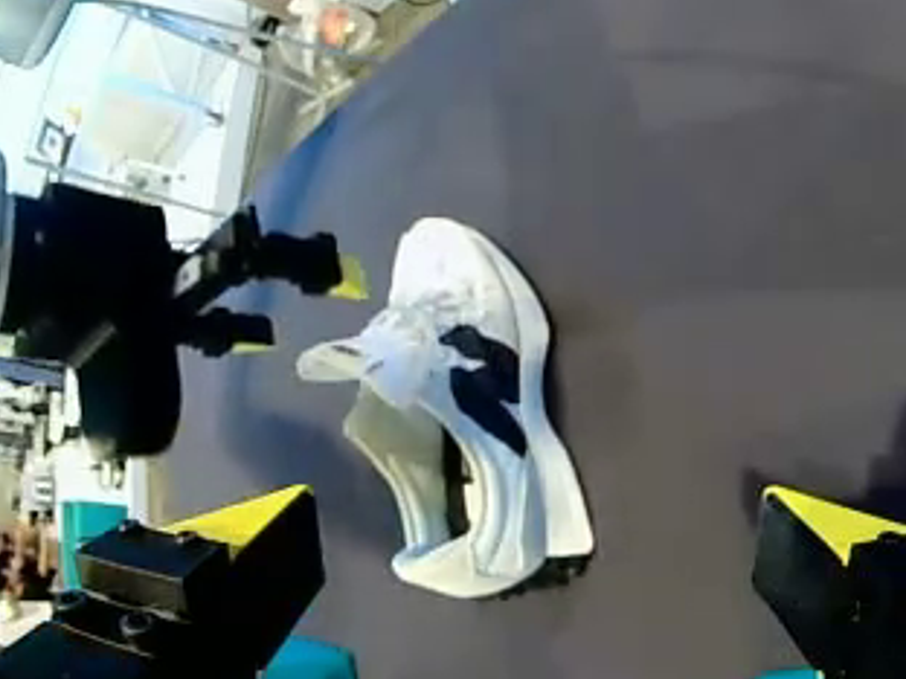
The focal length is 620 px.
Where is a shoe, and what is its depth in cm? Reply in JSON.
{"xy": [445, 367], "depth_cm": 38.1}
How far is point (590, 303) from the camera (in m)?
0.421
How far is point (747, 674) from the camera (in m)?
0.283
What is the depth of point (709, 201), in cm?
37.9
